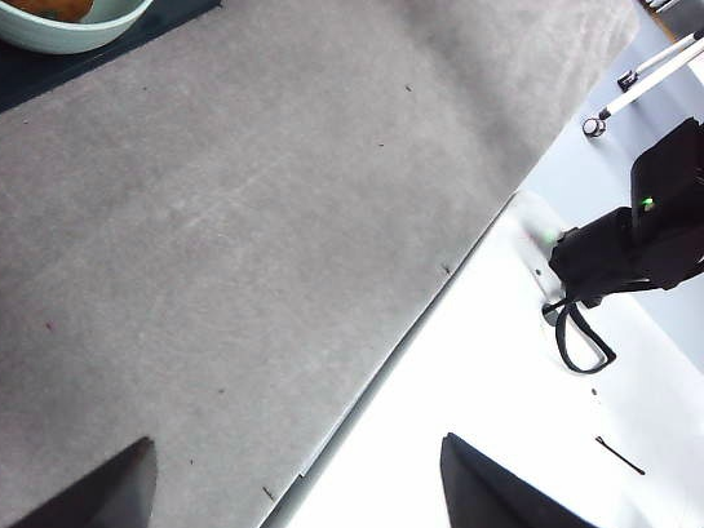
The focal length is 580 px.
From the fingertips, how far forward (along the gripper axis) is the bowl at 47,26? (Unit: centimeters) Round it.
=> 21 centimeters.
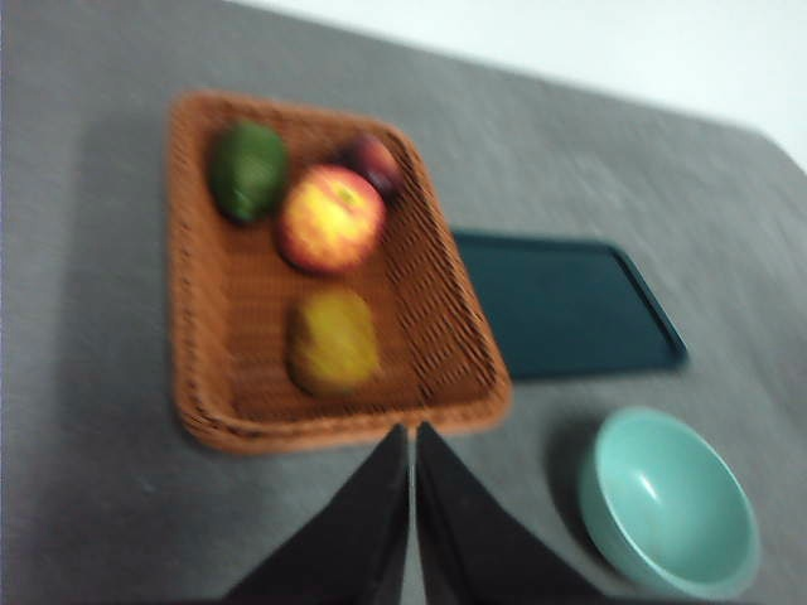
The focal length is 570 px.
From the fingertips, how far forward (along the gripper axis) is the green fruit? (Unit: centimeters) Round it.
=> 30 centimeters.
